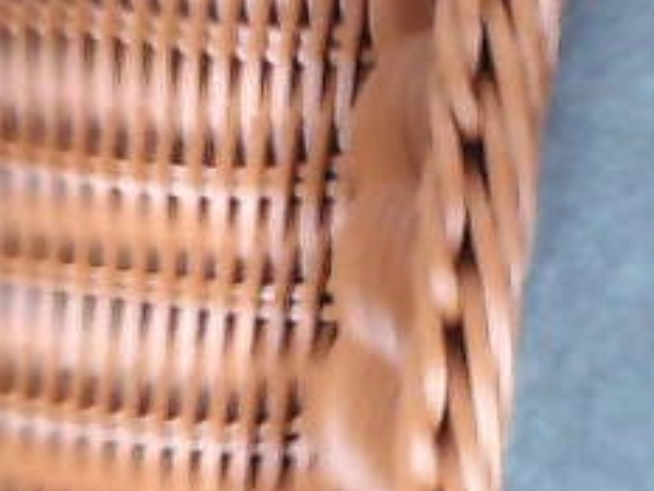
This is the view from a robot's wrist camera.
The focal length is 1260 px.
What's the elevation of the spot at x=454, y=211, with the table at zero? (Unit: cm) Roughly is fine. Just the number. 7
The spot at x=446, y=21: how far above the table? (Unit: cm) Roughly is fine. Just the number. 7
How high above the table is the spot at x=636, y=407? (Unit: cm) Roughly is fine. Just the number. 0
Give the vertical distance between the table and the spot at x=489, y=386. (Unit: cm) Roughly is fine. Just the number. 7
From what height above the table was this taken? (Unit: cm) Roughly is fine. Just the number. 22
